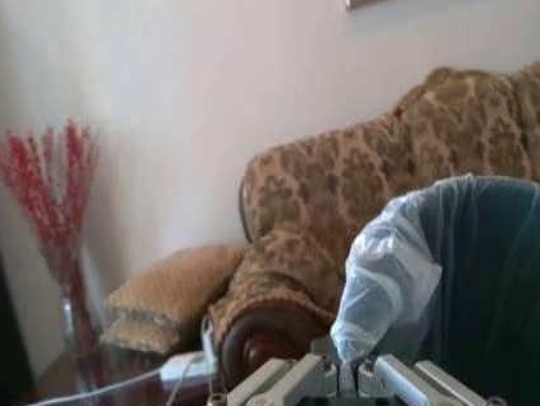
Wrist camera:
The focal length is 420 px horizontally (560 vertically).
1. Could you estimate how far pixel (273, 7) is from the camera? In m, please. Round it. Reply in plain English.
The camera sees pixel (273, 7) at a depth of 2.02 m.
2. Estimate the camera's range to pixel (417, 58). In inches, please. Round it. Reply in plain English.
Along the camera's viewing axis, pixel (417, 58) is 80 in out.
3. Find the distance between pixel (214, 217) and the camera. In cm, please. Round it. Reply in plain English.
In camera coordinates, pixel (214, 217) has a depth of 206 cm.
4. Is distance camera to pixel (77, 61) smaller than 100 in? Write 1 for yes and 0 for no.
1
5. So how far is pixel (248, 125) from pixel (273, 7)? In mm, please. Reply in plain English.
The segment joining pixel (248, 125) and pixel (273, 7) has a length of 441 mm.
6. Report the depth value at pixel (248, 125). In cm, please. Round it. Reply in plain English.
The distance from the camera to pixel (248, 125) is 204 cm.
